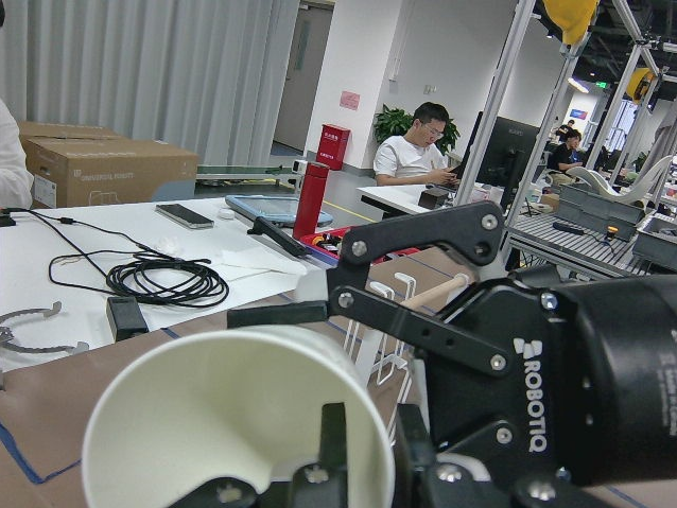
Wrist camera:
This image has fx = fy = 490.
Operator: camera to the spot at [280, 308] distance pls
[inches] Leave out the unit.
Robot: 6.9
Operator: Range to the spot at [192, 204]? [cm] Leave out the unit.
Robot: 148.7
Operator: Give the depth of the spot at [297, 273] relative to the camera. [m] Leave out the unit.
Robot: 1.191
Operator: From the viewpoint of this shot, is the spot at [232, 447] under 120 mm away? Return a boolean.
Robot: false
